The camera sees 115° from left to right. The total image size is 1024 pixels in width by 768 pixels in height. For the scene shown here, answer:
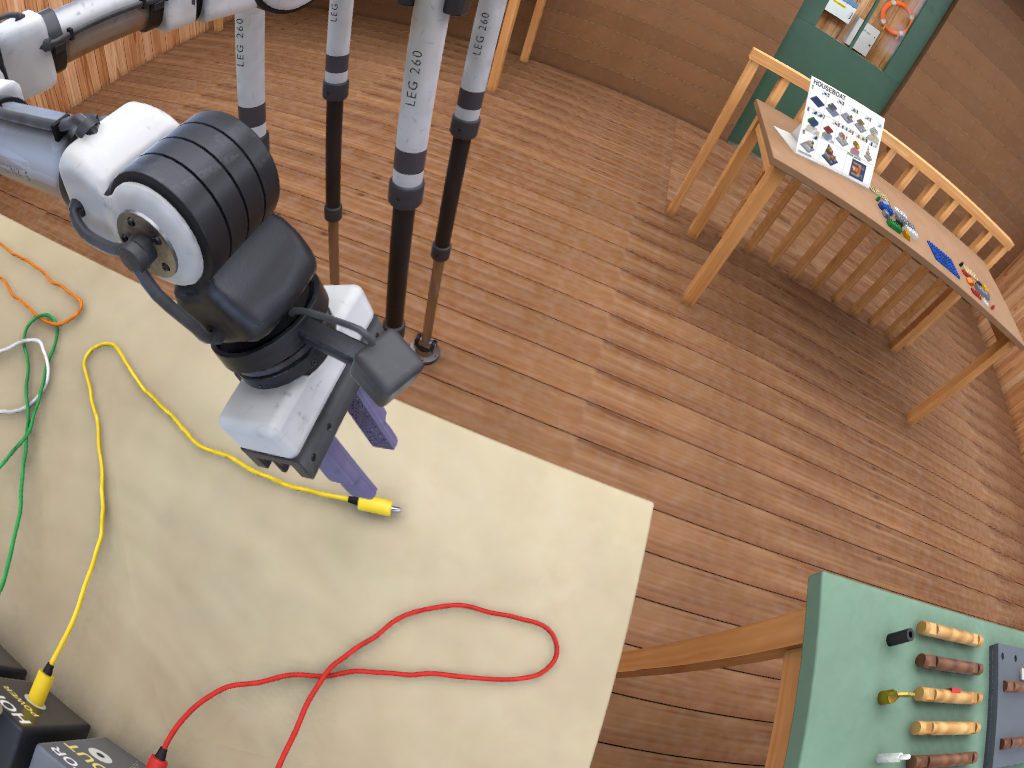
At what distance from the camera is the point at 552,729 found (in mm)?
370

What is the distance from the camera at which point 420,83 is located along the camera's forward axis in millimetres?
591

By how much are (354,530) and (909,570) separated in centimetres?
220.2

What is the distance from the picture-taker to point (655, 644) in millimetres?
1233

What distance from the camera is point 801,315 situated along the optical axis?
7.271ft

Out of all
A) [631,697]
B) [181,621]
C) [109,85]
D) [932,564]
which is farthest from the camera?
[109,85]

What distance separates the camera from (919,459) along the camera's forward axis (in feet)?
6.290

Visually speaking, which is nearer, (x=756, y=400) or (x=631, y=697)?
(x=631, y=697)

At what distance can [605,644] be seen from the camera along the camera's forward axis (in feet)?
1.387

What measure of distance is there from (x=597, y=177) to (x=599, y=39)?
1.410m

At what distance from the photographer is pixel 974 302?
4.573ft

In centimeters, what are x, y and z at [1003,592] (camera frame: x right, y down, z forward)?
(257.3, 109.2, 161.1)

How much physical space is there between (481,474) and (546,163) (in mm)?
2206

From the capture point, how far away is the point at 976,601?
154.4 centimetres

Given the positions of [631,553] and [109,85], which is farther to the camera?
[109,85]

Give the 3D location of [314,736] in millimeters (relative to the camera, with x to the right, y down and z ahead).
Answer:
(-160, 286, 322)

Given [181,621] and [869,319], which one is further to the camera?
[869,319]

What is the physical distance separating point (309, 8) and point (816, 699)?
4741 millimetres

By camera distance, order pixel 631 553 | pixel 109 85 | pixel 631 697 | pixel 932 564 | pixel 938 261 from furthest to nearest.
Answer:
pixel 109 85 > pixel 932 564 > pixel 938 261 > pixel 631 697 > pixel 631 553

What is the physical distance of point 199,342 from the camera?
48.6 centimetres

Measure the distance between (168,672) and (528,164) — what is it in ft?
7.894

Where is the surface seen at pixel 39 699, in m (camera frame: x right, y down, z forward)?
(-0.372, 0.248, 0.219)

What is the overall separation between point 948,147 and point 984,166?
37.4 cm
